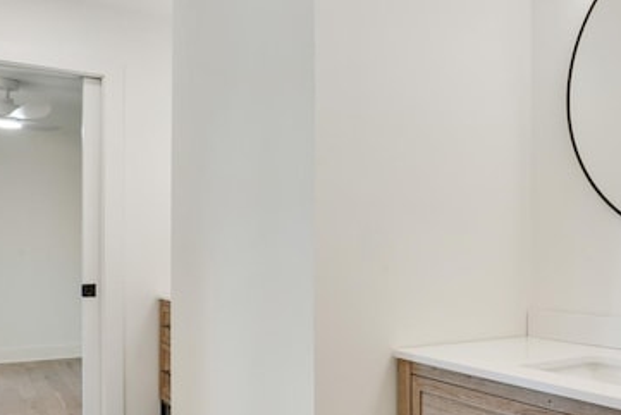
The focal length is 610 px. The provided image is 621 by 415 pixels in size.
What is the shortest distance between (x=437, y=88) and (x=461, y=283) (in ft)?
1.77

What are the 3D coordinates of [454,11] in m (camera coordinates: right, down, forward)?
(0.41, -0.55, 1.71)

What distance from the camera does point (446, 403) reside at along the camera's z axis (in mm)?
1405

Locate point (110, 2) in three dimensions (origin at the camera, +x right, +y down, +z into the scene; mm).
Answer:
(-1077, -1108, 3499)

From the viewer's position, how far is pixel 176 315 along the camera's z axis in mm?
2396

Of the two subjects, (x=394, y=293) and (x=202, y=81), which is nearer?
(x=394, y=293)

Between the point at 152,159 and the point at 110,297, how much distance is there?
31.6 inches

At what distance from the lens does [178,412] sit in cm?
234

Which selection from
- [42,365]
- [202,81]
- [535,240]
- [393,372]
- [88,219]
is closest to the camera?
[393,372]

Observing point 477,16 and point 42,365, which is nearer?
point 477,16

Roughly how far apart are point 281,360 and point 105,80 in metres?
2.45

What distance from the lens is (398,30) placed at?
63.1 inches

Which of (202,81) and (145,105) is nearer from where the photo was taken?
(202,81)

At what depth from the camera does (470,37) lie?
1740mm

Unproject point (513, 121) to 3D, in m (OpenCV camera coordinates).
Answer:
(0.62, -0.26, 1.81)

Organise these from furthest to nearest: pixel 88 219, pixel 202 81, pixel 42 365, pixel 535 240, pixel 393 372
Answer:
1. pixel 42 365
2. pixel 88 219
3. pixel 202 81
4. pixel 535 240
5. pixel 393 372

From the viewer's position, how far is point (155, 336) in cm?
351

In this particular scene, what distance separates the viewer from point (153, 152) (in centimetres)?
358

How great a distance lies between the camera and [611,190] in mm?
1614

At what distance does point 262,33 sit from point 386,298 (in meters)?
0.81

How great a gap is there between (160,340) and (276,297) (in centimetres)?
209

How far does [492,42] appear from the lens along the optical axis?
1788mm

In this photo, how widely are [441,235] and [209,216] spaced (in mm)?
823
